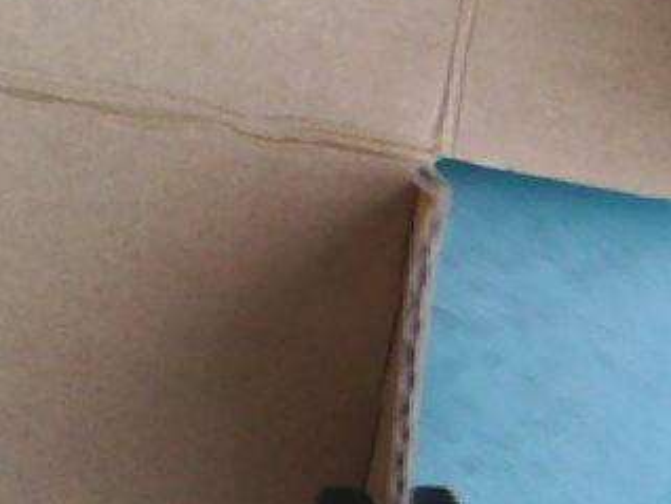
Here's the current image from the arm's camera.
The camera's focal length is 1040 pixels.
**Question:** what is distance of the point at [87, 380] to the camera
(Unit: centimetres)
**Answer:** 17.8 cm, roughly.

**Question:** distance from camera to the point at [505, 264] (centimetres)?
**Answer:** Approximately 19.9 cm.

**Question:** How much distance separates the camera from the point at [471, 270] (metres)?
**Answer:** Around 0.198 m.

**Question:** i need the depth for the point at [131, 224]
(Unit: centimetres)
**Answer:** Estimated at 17.6 cm.

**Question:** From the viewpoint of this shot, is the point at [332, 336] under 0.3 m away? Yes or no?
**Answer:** yes

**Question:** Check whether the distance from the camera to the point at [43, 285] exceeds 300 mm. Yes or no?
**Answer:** no

